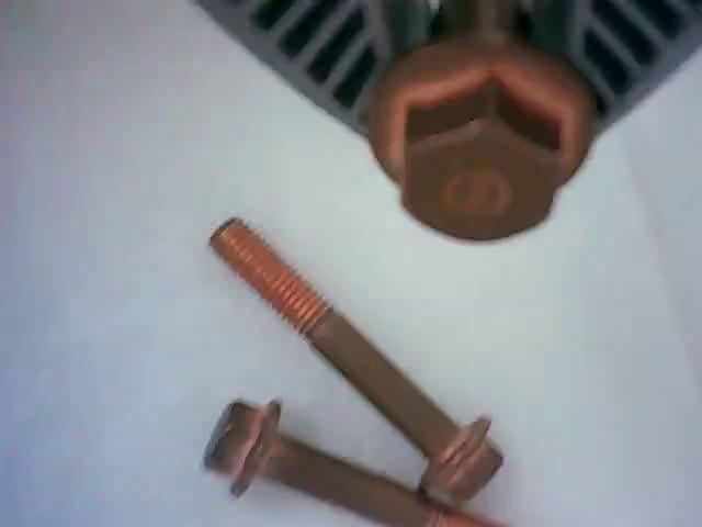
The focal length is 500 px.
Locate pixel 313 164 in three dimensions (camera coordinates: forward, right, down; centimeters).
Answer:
(23.2, -1.2, -4.3)

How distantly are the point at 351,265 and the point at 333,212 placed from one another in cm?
2.6

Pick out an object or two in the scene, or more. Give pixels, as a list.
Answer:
- copper bolt (479, 137)

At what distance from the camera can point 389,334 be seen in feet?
0.775

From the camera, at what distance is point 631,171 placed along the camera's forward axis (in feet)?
0.699

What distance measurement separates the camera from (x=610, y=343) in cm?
22.2

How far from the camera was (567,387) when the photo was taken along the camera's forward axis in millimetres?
226

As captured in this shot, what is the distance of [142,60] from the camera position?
236mm

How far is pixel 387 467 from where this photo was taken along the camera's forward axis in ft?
0.780

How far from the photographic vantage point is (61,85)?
0.241 metres

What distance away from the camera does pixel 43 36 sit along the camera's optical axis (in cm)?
24.0

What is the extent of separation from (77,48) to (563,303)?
255mm

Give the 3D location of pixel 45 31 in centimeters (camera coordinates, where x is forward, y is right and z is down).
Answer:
(24.0, -14.1, -10.8)

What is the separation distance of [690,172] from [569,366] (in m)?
0.096

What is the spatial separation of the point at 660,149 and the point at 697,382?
10.2 cm
